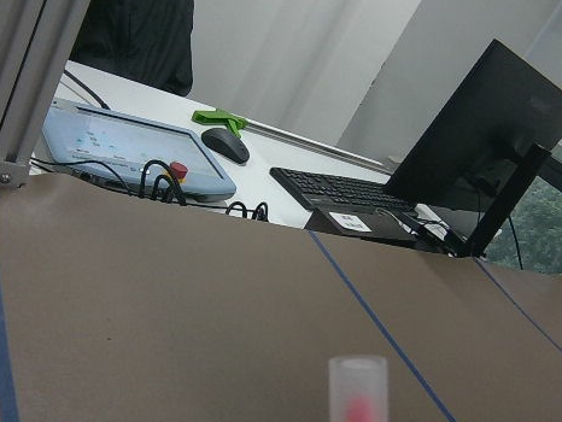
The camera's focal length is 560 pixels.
- For this image, is the camera closer to the spot at 253,316 or not, when compared with the spot at 257,1?
- yes
- Depth reading at the spot at 110,58?
- 1412 mm
- Is the spot at 353,85 or the spot at 358,226 the nearer one?
- the spot at 358,226
- Report the depth value at the spot at 46,368.
- 380 mm
- The spot at 545,116 is how far from the camera?
- 1110 mm
- how far apart the spot at 358,226 and the spot at 46,368
- 680 mm
- How far apart, point to point, are the spot at 253,316 and the spot at 353,85?
- 1965 mm
